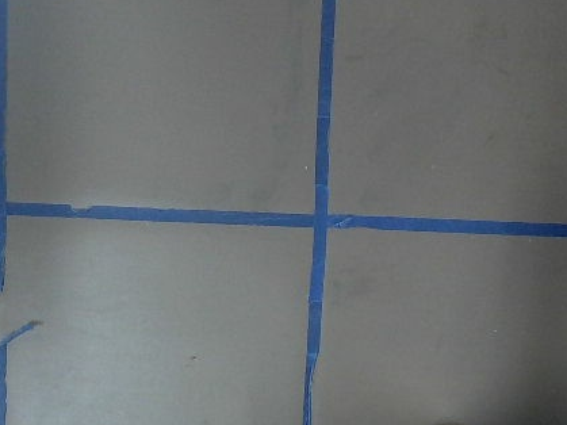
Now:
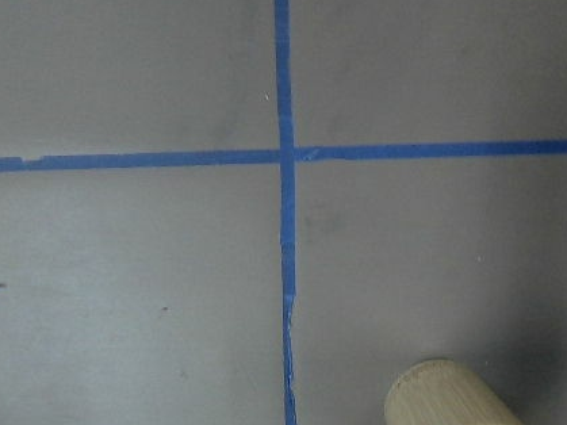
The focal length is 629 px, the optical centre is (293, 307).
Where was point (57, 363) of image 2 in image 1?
[83, 403]
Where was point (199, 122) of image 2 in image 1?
[241, 185]
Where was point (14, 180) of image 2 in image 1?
[62, 226]
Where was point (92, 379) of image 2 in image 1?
[115, 421]
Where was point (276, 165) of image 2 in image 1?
[310, 229]
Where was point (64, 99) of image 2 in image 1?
[117, 155]
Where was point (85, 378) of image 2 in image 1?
[109, 419]
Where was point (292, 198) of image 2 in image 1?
[323, 261]
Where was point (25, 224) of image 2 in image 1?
[67, 267]
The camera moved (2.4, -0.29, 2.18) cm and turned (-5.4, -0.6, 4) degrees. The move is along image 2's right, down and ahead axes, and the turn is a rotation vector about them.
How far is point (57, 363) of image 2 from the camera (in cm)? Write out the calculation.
In image 1: (83, 403)
Lens distortion: small
With the camera's turn undone = (83, 403) rotated by (5.4, 0.6, -4) degrees = (98, 357)
Shift in x = 98 − 57 = 41 px
Pixels from centre = 98 − 293 = -195 px
Depth = (focal length × move right − pixels from centre × move ahead) ÷ shift = (629 × 2.4 − (-195) × 2.18) ÷ 41 = (1509.6 − (-425.1)) ÷ 41 = 1934.7 ÷ 41 = 47.2 cm
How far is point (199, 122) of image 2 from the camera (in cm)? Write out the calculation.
In image 1: (241, 185)
Lens distortion: small
With the camera's turn undone = (241, 185) rotated by (5.4, 0.6, -4) degrees = (236, 126)
Shift in x = 236 − 199 = 37 px
Pixels from centre = 236 − 293 = -57 px
Depth = (focal length × move right − pixels from centre × move ahead) ÷ shift = (629 × 2.4 − (-57) × 2.18) ÷ 37 = (1509.6 − (-124.26)) ÷ 37 = 1633.86 ÷ 37 = 44.2 cm
